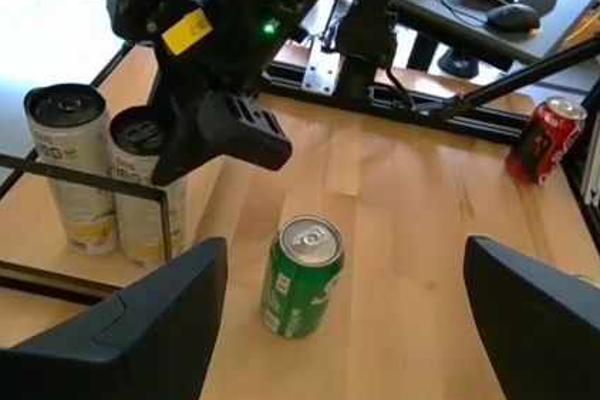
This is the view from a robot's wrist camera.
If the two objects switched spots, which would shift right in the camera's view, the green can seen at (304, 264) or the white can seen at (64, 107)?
the white can
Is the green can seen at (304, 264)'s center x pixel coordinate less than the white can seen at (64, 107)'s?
no
